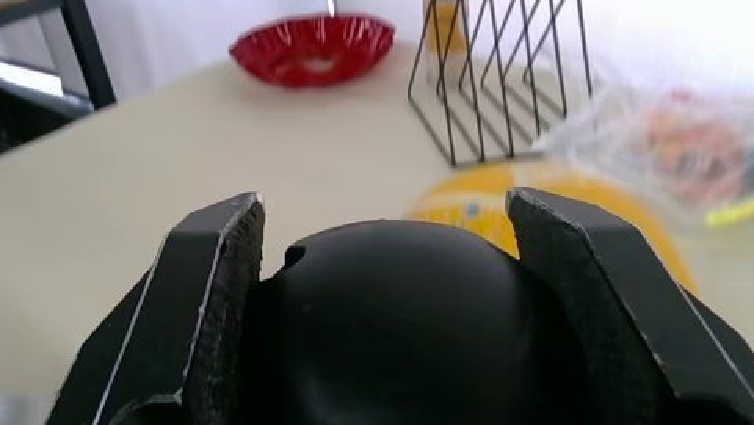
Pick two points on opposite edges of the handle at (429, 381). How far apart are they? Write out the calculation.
Real size ≈ 4.0 cm
Edge pixels: (248, 381), (583, 381)
Size in the image = 583 - 248 = 335 px
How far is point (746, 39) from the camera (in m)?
0.68
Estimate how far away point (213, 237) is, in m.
0.08
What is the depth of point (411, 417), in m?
0.06
